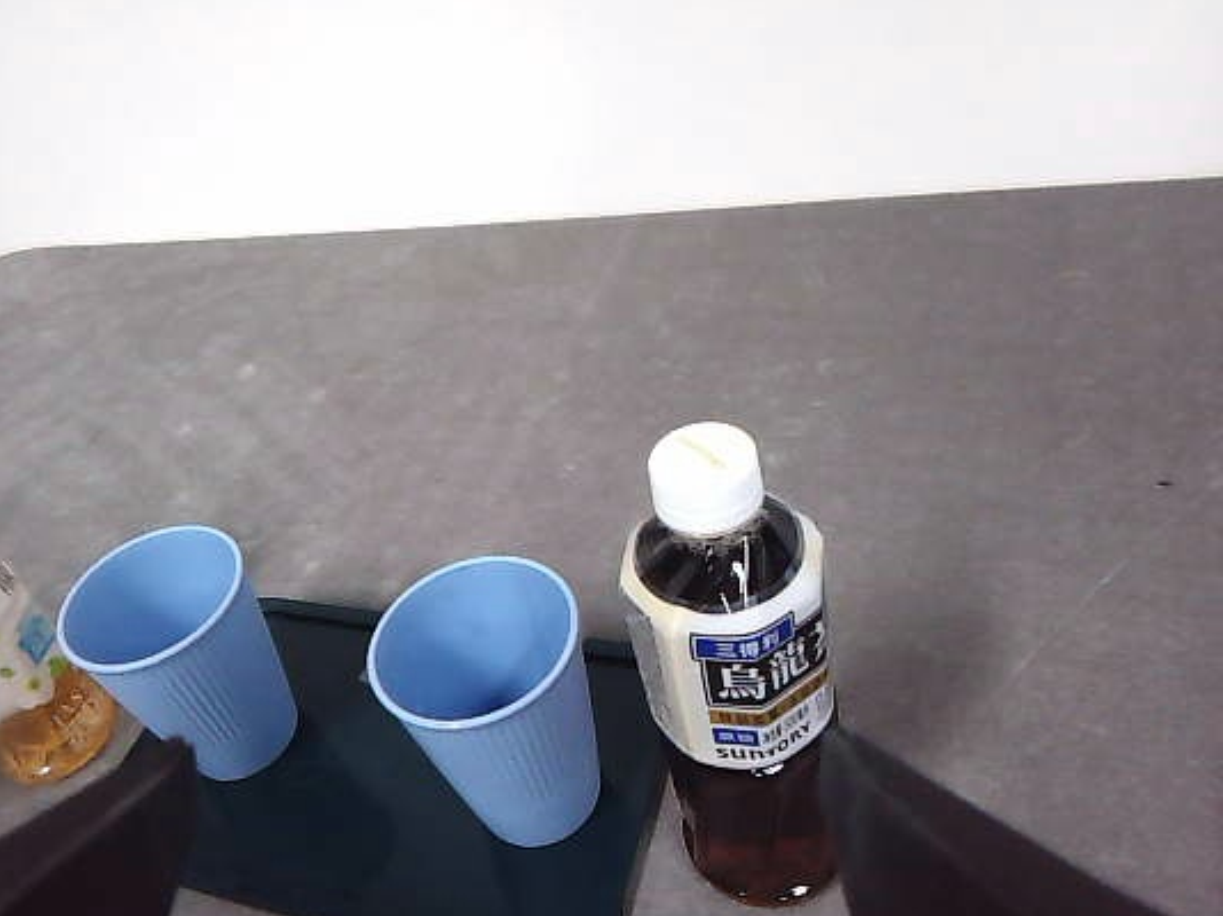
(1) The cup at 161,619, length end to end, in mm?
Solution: roughly 121 mm
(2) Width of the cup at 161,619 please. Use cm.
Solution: roughly 7.4 cm
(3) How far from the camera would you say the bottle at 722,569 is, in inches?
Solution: roughly 11.6 in
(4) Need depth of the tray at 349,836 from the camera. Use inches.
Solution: roughly 18.1 in
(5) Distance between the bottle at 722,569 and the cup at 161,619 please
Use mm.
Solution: roughly 297 mm
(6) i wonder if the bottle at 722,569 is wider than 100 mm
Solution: no
